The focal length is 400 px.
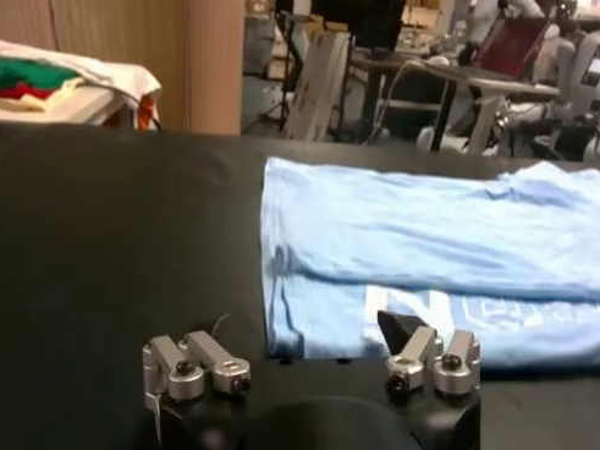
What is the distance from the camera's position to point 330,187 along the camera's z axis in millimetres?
437

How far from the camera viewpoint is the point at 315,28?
8.891 ft

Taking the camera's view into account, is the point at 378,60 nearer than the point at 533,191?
No

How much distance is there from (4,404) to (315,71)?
2.663 metres

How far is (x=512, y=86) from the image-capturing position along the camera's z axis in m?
1.514

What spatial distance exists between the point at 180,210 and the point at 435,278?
0.227 metres

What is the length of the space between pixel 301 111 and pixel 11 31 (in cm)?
177.6

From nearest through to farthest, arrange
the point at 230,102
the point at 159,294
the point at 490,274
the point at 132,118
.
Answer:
the point at 159,294, the point at 490,274, the point at 132,118, the point at 230,102

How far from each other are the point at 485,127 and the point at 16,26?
6.254ft

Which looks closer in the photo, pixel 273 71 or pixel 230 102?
pixel 230 102

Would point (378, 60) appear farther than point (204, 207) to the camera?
Yes

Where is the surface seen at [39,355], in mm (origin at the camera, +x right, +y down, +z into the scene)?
(-140, 70, 210)

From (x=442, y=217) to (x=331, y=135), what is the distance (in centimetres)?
230.7

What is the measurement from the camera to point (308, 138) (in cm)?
263.5

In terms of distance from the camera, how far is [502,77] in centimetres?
164.9

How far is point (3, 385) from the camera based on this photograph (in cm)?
19.2

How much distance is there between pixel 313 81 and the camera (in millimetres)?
2643

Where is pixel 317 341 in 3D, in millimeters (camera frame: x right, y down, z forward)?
(10, 69, 236)

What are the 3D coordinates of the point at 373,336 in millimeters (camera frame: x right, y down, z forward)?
(47, 72, 259)

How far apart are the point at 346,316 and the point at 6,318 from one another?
20.3 centimetres

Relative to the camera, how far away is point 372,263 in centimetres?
31.3

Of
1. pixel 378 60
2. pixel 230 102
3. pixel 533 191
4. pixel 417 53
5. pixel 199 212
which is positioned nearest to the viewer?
pixel 199 212

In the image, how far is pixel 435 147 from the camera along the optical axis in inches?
96.99
